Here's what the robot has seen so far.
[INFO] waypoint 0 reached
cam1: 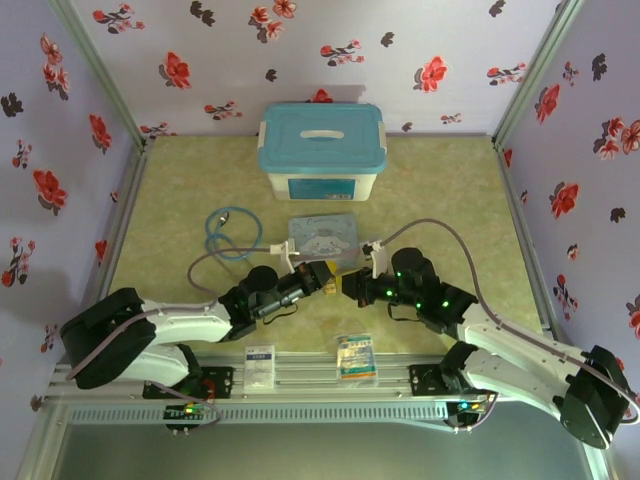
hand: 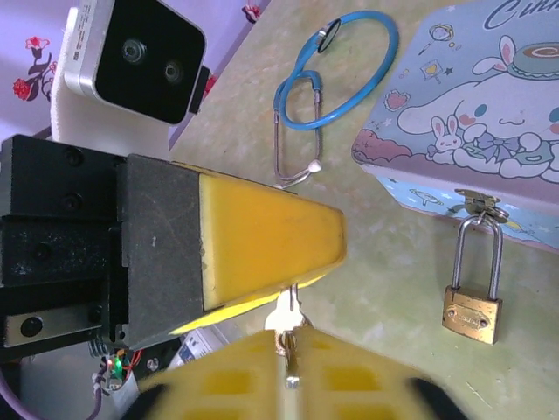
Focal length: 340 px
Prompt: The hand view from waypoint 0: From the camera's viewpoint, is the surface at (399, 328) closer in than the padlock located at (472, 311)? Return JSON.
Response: {"answer": false}

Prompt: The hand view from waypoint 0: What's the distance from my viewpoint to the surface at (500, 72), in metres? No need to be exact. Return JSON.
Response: {"answer_m": 0.19}

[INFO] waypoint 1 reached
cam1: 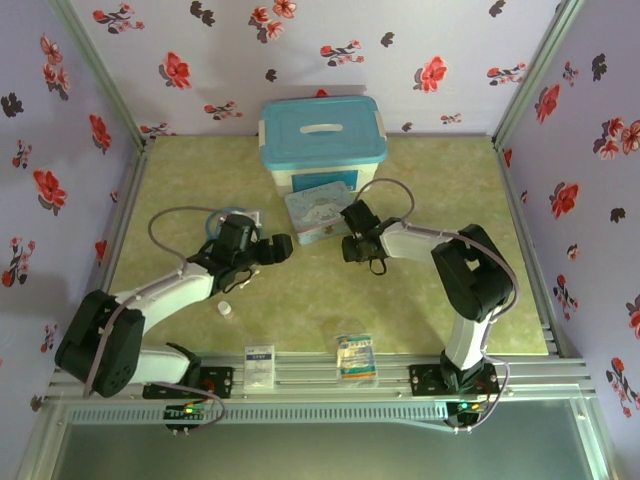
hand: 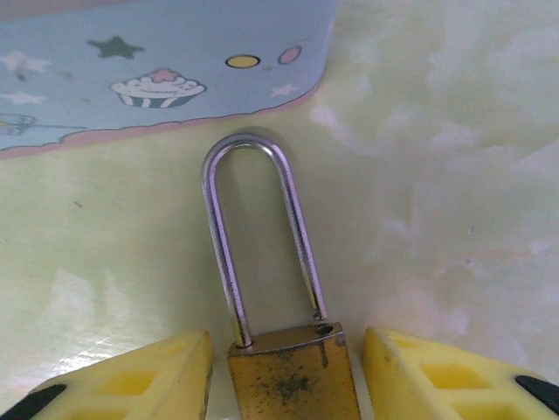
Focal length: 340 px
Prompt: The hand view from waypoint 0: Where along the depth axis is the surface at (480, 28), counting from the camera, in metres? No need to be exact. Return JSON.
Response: {"answer_m": 0.21}

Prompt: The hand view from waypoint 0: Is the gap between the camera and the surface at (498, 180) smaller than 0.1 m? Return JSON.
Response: {"answer": false}

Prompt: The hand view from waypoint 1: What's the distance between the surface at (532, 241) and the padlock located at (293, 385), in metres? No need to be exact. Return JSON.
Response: {"answer_m": 0.07}

